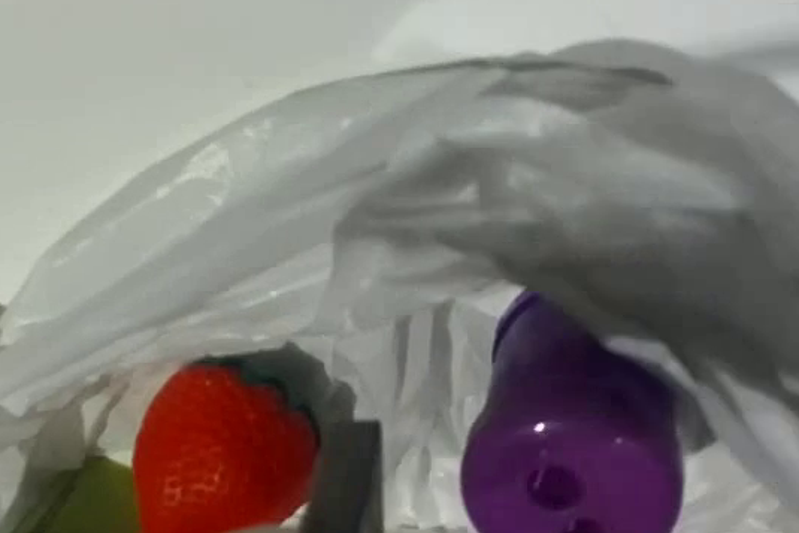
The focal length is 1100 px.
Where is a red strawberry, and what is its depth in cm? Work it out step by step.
Location: (224, 442)
Edges: (134, 476), (307, 419)
Size in pixels = √((307 - 134)² + (476 - 419)²) = 182 px
True size ≈ 4.3 cm
Depth = focal length × true size / size in pixels = 1100 × 4.3 / 182 = 26.0 cm
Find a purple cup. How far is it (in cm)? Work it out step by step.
Location: (569, 457)
Edges: (479, 418), (682, 472)
Size in pixels = √((682 - 479)² + (472 - 418)²) = 210 px
True size ≈ 4.2 cm
Depth = focal length × true size / size in pixels = 1100 × 4.2 / 210 = 22.0 cm
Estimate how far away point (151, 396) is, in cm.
28.5
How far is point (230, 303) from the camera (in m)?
0.232
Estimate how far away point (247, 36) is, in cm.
24.1
